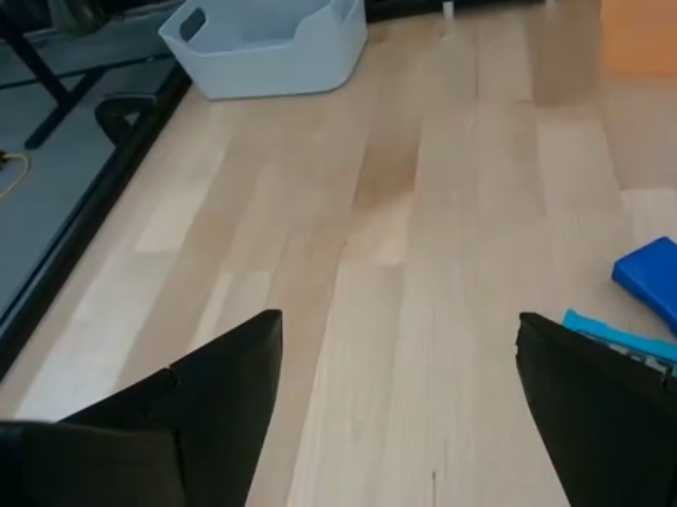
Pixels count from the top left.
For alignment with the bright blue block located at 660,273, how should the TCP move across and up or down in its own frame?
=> Right by 0.155 metres, then down by 0.044 metres
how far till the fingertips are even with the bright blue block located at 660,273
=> About 0.138 metres
